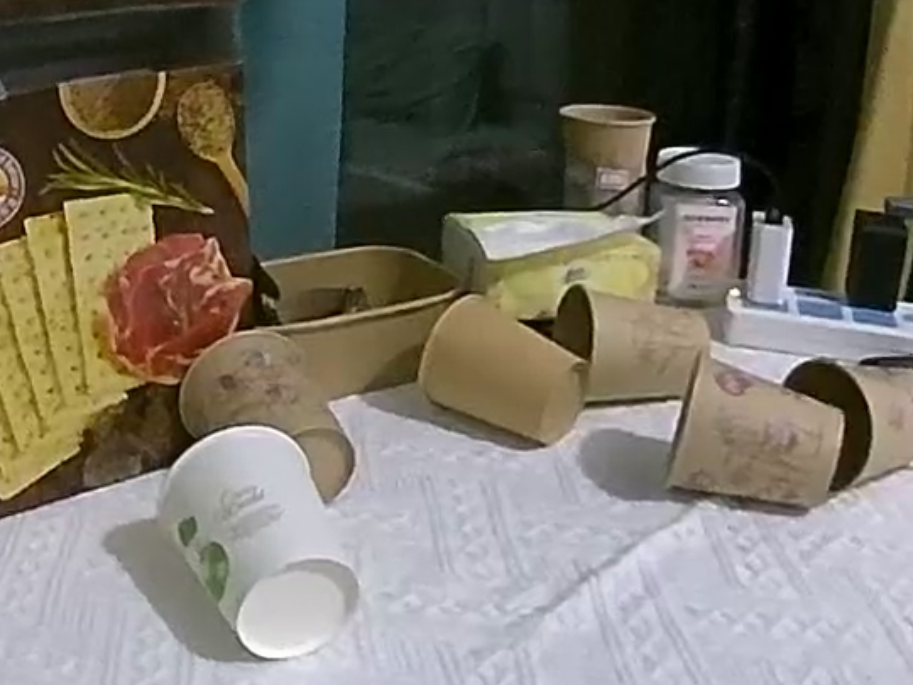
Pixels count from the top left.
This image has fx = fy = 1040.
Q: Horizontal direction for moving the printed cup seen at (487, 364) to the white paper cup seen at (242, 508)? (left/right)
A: Left.
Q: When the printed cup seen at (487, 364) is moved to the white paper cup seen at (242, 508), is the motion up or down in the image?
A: Down.
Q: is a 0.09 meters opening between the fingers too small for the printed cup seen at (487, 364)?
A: No.
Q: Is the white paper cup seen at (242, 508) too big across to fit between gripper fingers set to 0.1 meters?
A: No.
